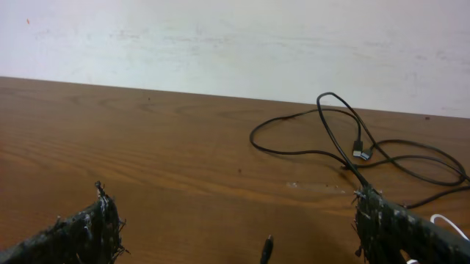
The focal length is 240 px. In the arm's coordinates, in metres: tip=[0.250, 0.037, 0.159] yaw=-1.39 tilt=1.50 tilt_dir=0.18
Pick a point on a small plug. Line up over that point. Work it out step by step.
Small plug: pixel (358, 143)
Where the gripper would land: below the image
Error right in the image ≈ 0.233 m
Error up in the image ≈ 0.317 m
Image right, in the arm's axes = (cos(yaw), sin(yaw)) = (cos(-1.39), sin(-1.39)) = (0.180, -0.984)
Image up, in the arm's axes = (-sin(yaw), cos(yaw)) = (0.984, 0.180)
Move = error right × image right + error up × image up = 0.233 × (0.180, -0.984) + 0.317 × (0.984, 0.180) = (0.354, -0.172) m
Goal = tip + move = (0.250, 0.037) + (0.354, -0.172) = (0.604, -0.135) m
Distance to move = √(0.354² + (-0.172)²) = 0.394 m
Already lined up (within 0.02 m)? 0.394 ≥ 0.02, so no
